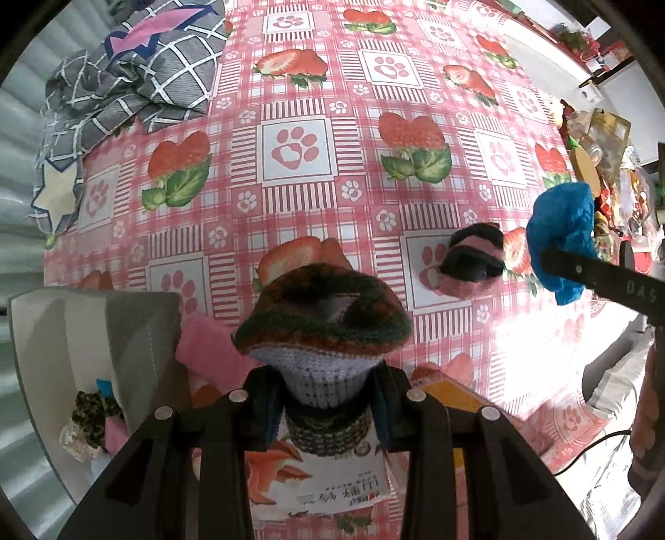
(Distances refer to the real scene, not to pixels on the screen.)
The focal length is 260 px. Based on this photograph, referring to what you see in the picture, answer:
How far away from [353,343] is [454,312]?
18.2 centimetres

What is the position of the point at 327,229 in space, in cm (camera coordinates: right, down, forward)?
(0.1, -4.6, 21.3)

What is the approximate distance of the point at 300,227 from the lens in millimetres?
212

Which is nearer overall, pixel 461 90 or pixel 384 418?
pixel 384 418

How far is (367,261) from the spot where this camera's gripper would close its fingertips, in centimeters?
10.5

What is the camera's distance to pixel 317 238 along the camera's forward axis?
0.697 ft

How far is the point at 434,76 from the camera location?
0.736ft

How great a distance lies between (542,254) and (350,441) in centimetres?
17.6

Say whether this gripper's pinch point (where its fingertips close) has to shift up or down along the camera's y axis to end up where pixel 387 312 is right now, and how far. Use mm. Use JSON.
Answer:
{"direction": "up", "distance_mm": 24}

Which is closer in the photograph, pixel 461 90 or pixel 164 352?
pixel 164 352

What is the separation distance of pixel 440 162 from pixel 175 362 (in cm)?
31.3

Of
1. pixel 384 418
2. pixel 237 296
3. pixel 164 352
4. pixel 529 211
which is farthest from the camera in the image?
pixel 529 211

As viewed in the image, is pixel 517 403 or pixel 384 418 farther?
pixel 517 403

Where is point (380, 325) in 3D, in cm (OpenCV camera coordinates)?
(1.8, 1.5, 8.5)

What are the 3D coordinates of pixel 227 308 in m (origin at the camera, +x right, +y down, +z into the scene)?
(-0.085, 0.021, 0.206)

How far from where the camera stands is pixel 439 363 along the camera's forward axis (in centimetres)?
21.7

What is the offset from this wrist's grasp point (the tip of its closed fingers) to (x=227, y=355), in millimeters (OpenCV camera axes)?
(-77, 22, 55)

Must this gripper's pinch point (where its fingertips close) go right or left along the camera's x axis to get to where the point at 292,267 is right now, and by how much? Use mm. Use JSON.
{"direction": "left", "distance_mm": 28}

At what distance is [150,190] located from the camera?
0.202m

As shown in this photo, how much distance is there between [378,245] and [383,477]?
191 mm

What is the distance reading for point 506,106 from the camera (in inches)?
9.05

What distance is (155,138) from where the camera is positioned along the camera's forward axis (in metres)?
0.203

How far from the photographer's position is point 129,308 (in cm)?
13.1

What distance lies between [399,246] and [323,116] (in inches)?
5.87

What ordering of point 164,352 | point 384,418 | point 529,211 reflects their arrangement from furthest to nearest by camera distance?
point 529,211, point 164,352, point 384,418

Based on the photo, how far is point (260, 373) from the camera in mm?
93

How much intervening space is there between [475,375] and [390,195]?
0.657ft
